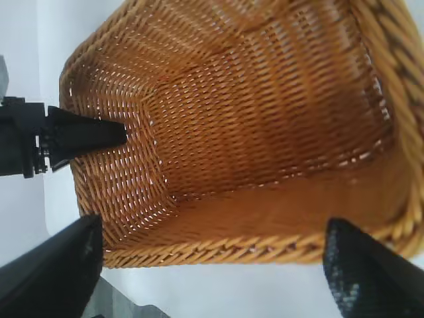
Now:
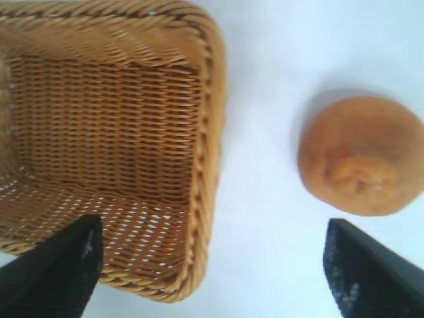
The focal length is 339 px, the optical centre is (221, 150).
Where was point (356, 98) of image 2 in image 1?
out of view
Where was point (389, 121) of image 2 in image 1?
out of view
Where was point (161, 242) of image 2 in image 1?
hidden
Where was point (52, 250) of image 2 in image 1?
on the gripper
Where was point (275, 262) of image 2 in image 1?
out of view
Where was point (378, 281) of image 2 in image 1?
on the gripper
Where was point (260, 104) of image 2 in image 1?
out of view
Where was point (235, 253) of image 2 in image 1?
out of view
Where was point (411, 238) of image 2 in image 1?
out of view
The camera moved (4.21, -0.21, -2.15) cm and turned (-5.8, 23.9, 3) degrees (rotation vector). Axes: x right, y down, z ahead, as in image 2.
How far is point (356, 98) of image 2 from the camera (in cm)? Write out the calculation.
In image 1: out of view, so can't triangulate
Estimated depth ~ 24.4 cm
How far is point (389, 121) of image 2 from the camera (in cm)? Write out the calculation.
In image 1: out of view, so can't triangulate
Estimated depth ~ 22.2 cm
